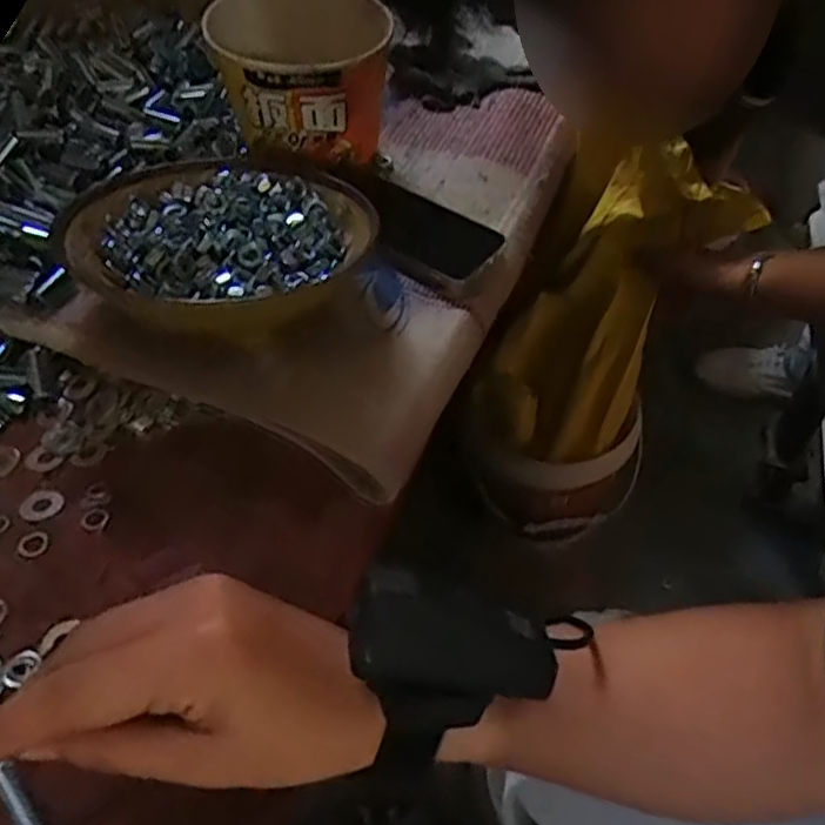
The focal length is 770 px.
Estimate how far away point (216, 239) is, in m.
0.495
